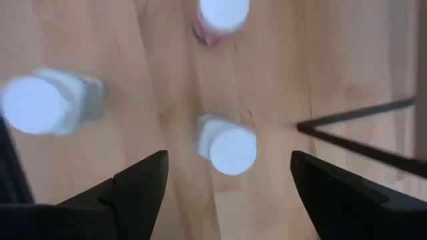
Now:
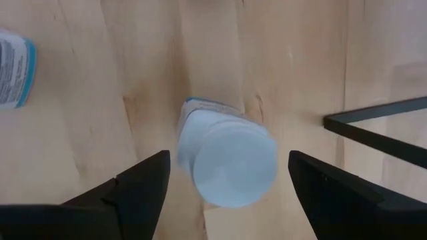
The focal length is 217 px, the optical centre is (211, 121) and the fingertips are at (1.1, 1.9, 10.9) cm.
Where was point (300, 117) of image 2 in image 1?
[279, 124]
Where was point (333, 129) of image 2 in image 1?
[306, 131]
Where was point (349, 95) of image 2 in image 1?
[315, 107]
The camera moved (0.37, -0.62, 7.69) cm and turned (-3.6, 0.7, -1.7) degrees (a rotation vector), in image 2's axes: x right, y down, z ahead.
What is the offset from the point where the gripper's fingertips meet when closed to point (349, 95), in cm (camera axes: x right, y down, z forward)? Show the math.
Match in image 1: (315, 107)
Lens distortion: small
With the camera's turn undone = (315, 107) rotated by (3.6, -0.7, 1.7) degrees = (313, 96)
Parallax in x = 313 − 349 = -36 px
Pixels from centre = 313 − 211 = 102 px
Depth = (focal length × move right − pixels from centre × move ahead) / parallax = (217 × 0.37 − 102 × 7.69) / (-36) = (80.29 − 784.38) / (-36) = -704.09 / (-36) = 19.6 cm
Right of the camera = (x − centre x) × depth / focal length = (349 − 211) × 19.6 / 217 = 12.5 cm
Down from the camera = (y − centre y) × depth / focal length = (95 − 121) × 19.6 / 217 = -2.3 cm
From the fingertips = (right, down, depth) − fingertips = (12.5, -2.3, 19.6) − (1.1, 1.9, 10.9) = (11.4, -4.2, 8.7) cm
Would the fingertips close on that exact spot? no
